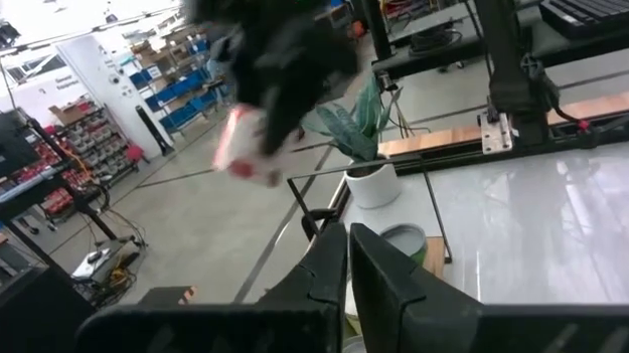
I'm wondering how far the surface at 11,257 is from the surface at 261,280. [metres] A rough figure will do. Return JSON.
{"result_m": 1.8}

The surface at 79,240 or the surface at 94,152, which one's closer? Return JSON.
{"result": "surface at 79,240"}

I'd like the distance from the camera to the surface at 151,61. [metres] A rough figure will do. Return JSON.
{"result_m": 5.4}

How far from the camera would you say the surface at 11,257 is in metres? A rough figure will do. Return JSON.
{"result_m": 2.3}

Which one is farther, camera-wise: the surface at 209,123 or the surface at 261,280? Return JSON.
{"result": "surface at 209,123"}

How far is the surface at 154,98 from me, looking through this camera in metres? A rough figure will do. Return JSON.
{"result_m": 5.5}

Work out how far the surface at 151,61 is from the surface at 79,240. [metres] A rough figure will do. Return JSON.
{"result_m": 3.2}

